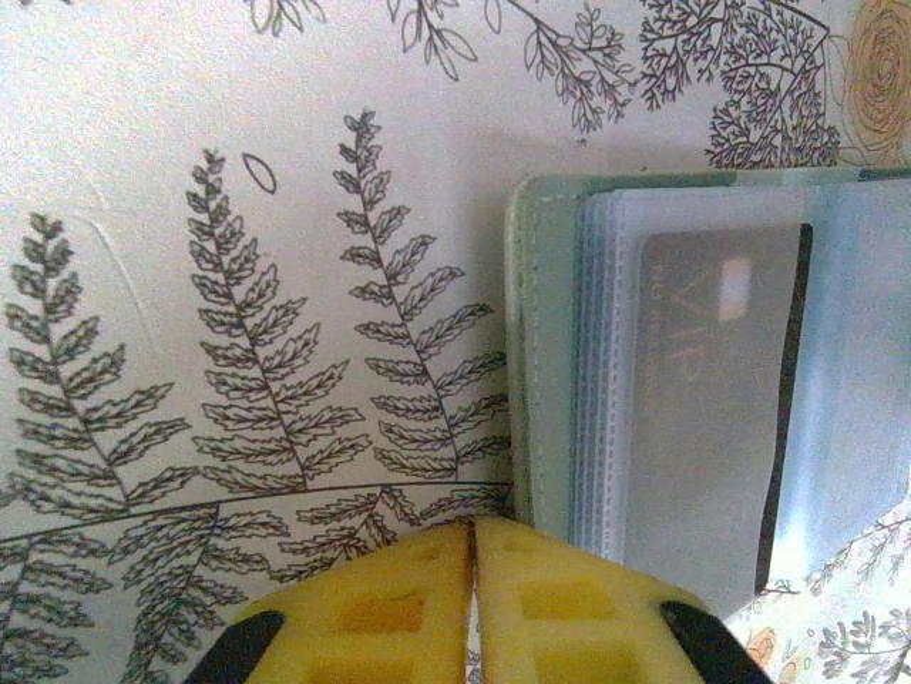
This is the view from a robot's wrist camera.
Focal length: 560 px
What's the fingertip-to-target distance if the target is the grey credit card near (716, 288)? In cm, please.
=> About 6.2 centimeters
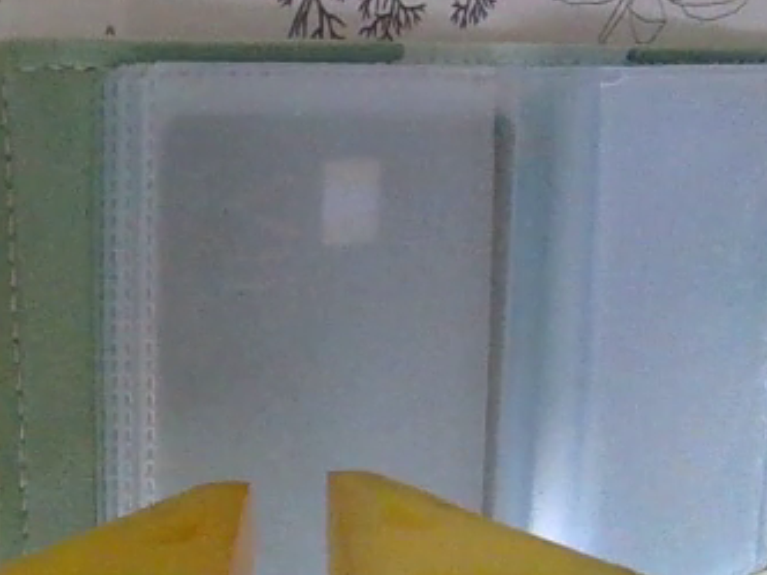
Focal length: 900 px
What's the fingertip-to-target distance if the target is the sage-green card holder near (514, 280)? In cm, please.
=> About 5.5 centimeters
